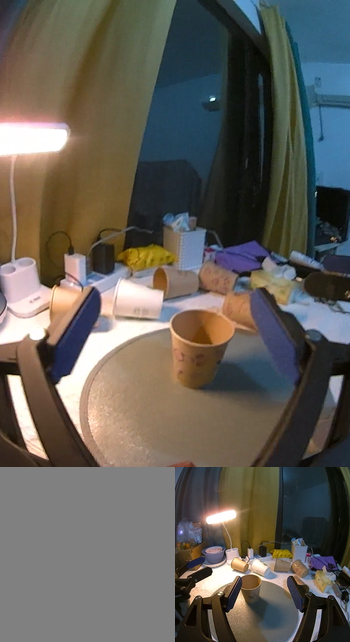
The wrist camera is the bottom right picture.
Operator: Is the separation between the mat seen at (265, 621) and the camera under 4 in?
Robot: No
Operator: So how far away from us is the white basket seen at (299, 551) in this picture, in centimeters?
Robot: 50.0 cm
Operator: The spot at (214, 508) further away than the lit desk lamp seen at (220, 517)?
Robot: Yes
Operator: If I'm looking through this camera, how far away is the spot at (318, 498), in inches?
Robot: 24.4 in
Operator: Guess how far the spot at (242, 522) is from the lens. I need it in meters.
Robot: 0.479 m
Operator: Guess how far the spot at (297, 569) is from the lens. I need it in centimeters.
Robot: 37.5 cm
